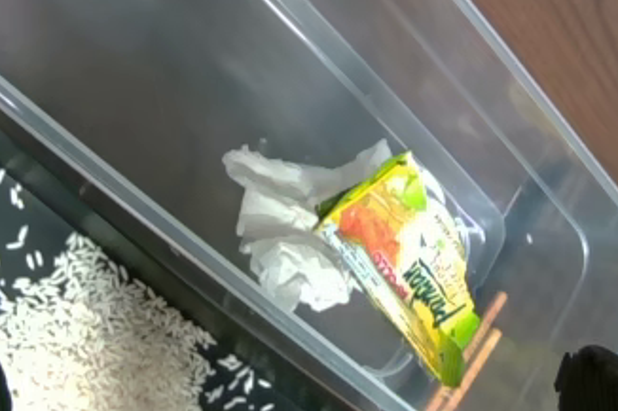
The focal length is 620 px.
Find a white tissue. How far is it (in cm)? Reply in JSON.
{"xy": [294, 264], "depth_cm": 26.2}
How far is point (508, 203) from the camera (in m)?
0.353
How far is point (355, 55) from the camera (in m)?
0.312
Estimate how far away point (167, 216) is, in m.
0.269
